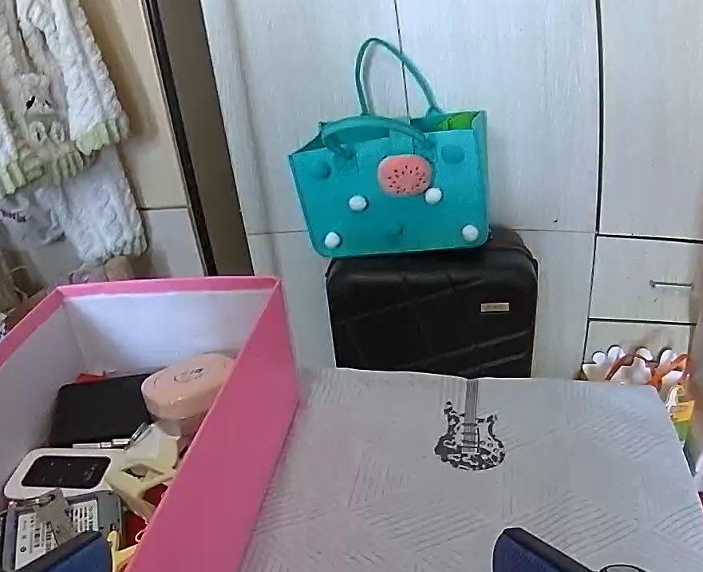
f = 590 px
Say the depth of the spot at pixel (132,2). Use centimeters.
113.4 centimeters.
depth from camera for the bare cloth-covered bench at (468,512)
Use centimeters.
35.5 centimeters.
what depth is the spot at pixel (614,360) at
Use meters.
1.193 meters.
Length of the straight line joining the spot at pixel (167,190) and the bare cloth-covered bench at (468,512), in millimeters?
1166 millimeters.
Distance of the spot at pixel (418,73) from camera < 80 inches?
Yes.
